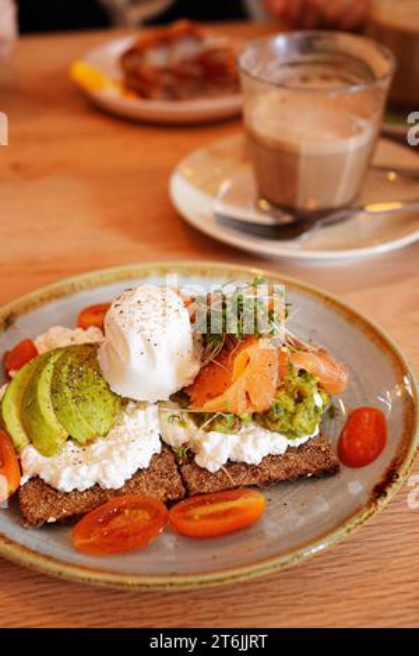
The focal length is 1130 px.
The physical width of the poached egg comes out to fifty-one millimetres.
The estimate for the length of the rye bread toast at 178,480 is one hundred sixty-one millimetres.
